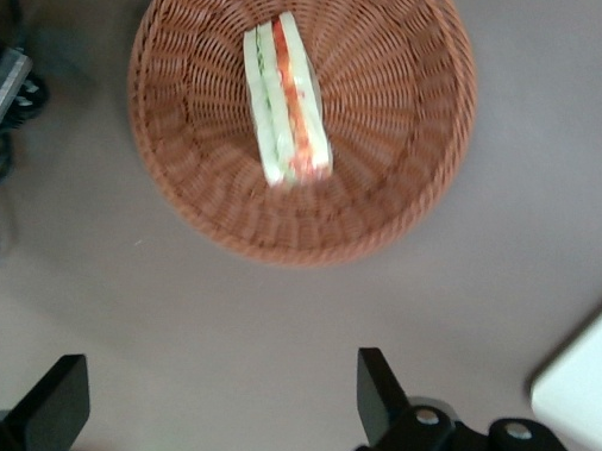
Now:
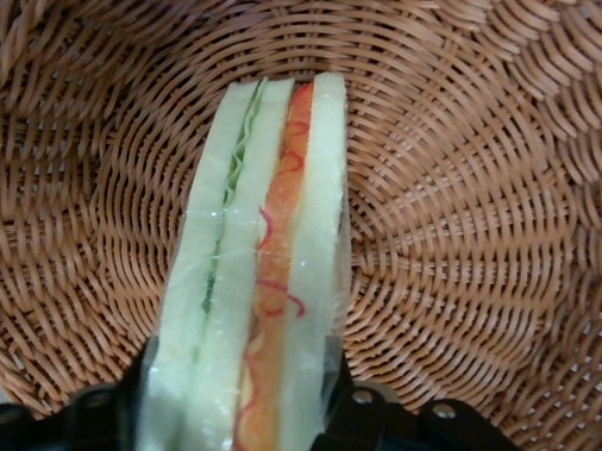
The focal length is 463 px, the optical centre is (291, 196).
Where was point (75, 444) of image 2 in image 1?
on the gripper
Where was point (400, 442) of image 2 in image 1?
on the gripper
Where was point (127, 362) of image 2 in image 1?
on the gripper
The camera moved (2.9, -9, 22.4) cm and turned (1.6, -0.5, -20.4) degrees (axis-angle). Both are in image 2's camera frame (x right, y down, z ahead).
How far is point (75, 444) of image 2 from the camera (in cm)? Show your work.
Match in image 1: it moves with the camera, so can't triangulate
Depth by eye ≈ 9.4 cm
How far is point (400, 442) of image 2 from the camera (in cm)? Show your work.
Match in image 1: it moves with the camera, so can't triangulate
Depth by eye ≈ 10.3 cm
